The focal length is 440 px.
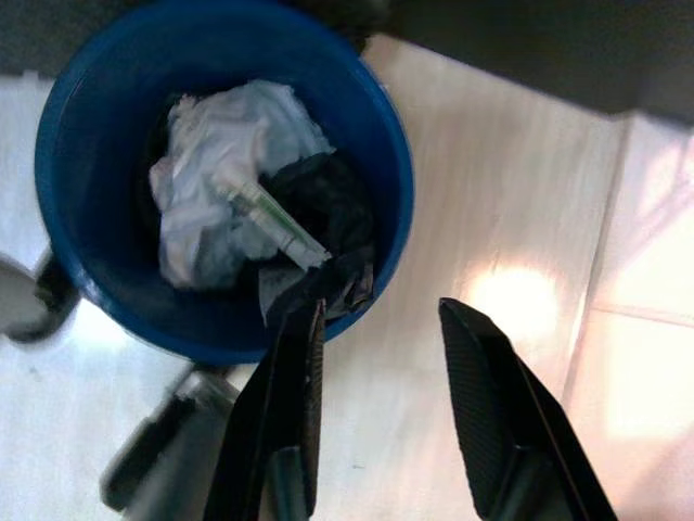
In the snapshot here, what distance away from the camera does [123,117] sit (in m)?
0.400

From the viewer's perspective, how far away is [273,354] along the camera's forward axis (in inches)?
3.34

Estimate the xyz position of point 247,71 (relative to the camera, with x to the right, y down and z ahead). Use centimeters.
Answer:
(-10.8, -20.1, 48.0)

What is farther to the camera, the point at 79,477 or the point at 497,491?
the point at 79,477

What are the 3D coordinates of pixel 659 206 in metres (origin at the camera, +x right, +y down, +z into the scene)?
(0.566, -0.086, 0.787)

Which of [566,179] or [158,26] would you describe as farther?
[566,179]

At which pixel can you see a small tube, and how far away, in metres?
(271, 218), 0.451 metres

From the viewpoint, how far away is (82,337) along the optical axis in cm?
58.6

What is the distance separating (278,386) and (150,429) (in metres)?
0.266

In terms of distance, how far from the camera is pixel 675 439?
33.14 inches

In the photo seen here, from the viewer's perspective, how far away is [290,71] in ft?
1.535

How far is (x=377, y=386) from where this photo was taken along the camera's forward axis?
0.678 m

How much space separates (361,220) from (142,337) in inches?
9.11

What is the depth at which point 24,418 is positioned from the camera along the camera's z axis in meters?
0.577

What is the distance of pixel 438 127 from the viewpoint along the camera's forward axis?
0.677m

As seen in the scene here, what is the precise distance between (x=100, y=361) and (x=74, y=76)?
0.410 meters

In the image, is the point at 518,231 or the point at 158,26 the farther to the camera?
the point at 518,231

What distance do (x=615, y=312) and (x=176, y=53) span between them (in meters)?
0.799
